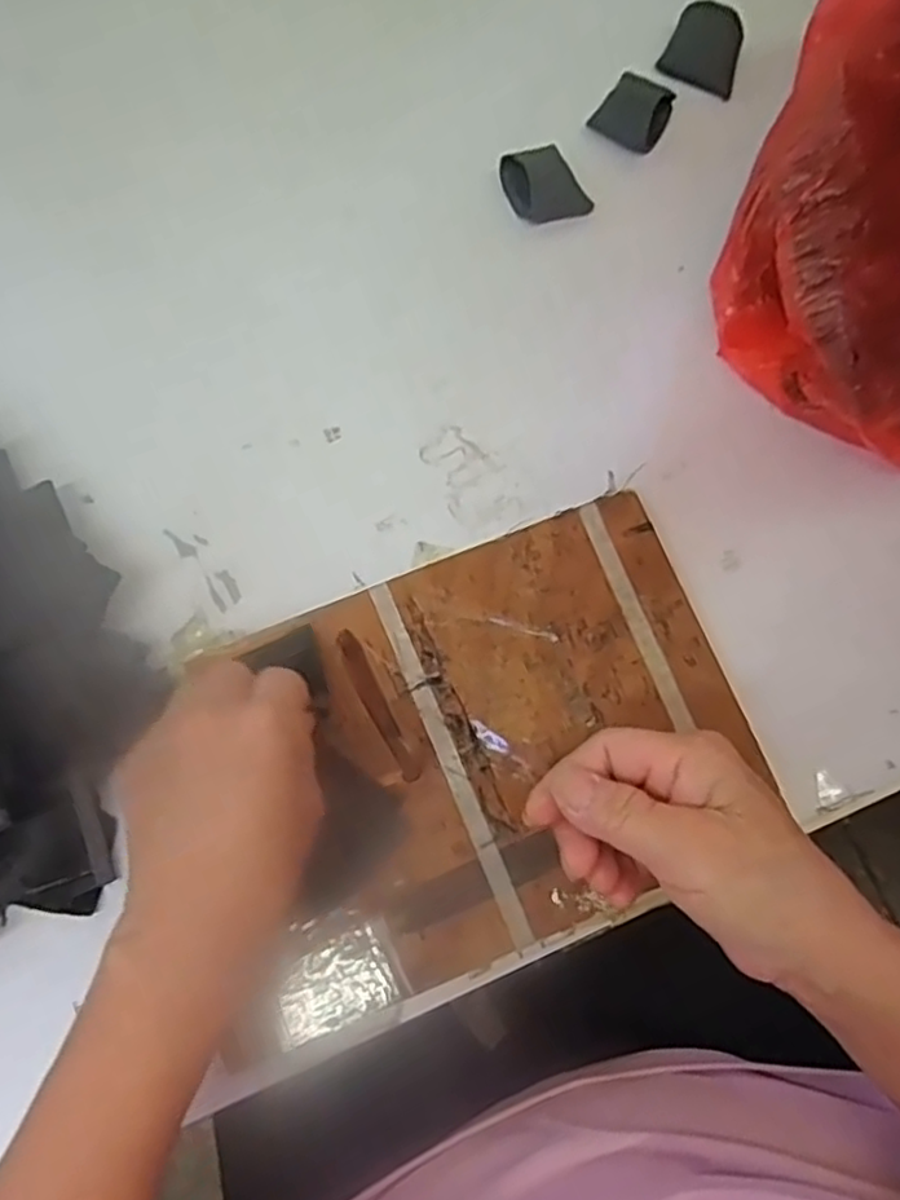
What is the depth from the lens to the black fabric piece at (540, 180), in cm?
42.3
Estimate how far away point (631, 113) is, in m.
0.43
